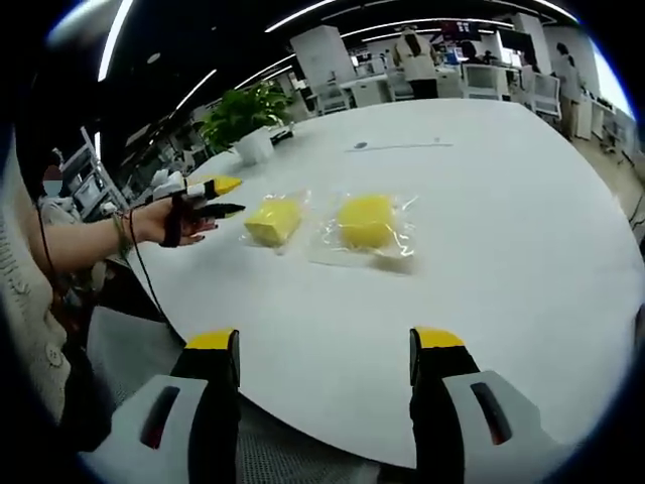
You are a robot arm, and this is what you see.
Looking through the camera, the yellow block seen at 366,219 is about 27.1 centimeters away.
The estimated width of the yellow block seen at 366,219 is 7.5 centimeters.
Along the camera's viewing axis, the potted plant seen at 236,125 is 62.2 centimeters out.
